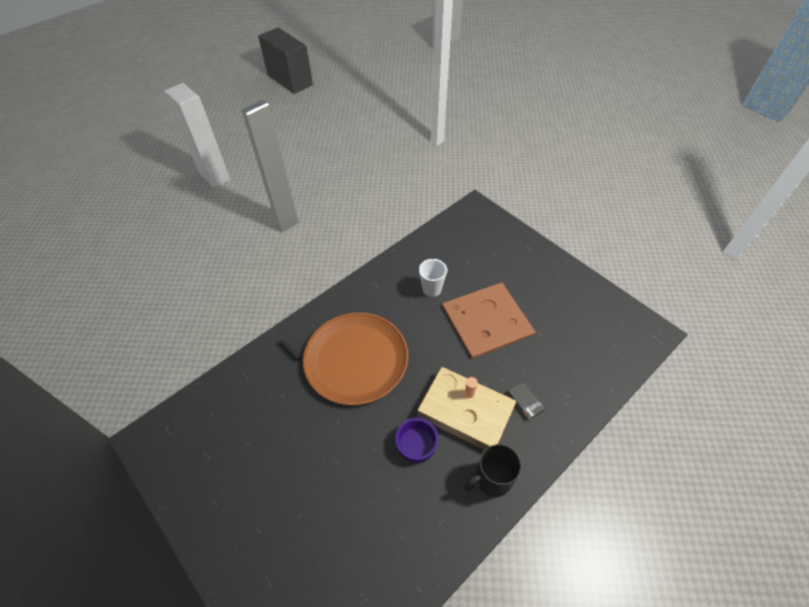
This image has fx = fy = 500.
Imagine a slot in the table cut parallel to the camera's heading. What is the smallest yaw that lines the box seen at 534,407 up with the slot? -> ~29 deg
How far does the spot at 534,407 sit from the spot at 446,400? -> ~8 inches
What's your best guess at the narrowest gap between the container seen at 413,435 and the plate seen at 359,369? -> ~3 inches
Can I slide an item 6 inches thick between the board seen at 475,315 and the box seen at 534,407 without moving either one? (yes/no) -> no
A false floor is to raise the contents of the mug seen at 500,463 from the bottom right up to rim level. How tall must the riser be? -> ~4 inches
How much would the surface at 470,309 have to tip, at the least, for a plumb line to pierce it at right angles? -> ~1 deg
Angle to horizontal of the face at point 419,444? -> ~0 deg
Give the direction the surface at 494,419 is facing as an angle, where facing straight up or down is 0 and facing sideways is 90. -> ~0 deg
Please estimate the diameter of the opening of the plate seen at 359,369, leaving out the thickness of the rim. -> ~10 inches
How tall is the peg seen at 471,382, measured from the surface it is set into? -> ~2 inches
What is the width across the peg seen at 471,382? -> ~1 inch
